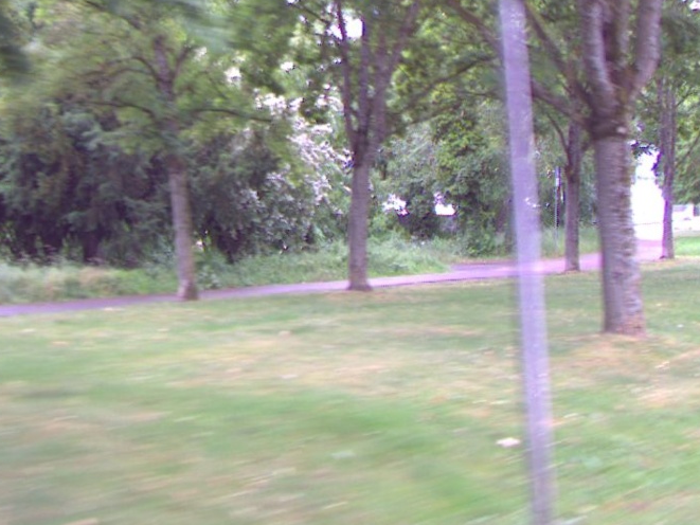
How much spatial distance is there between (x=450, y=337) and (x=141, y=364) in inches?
146

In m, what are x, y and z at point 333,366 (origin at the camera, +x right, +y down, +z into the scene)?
(-0.17, 0.82, 8.75)

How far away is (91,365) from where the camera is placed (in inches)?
334

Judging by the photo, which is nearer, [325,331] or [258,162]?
[325,331]

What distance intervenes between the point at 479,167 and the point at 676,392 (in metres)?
33.8

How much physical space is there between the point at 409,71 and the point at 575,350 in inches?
489

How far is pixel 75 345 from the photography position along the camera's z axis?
1032 cm

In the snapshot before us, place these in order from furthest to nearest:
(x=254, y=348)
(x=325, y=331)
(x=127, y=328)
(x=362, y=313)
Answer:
1. (x=362, y=313)
2. (x=127, y=328)
3. (x=325, y=331)
4. (x=254, y=348)

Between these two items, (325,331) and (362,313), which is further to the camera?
(362,313)

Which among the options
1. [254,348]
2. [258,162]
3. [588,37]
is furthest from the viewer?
[258,162]

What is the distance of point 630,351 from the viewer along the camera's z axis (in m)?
10.5

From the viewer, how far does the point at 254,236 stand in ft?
97.6

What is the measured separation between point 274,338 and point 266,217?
2004 cm

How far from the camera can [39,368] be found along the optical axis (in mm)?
8189

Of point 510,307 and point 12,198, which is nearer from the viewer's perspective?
point 510,307

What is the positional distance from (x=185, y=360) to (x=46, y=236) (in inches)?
821

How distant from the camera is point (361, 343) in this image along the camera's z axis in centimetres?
1025

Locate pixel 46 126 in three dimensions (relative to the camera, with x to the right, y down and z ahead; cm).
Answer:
(-725, -312, 2431)

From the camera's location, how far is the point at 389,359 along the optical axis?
930cm

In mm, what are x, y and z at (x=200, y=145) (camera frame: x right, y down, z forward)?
(-3877, -2910, 27079)

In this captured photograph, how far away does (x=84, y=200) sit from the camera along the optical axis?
28900 mm

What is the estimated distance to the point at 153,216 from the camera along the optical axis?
25060 mm

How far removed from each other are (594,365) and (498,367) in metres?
1.00
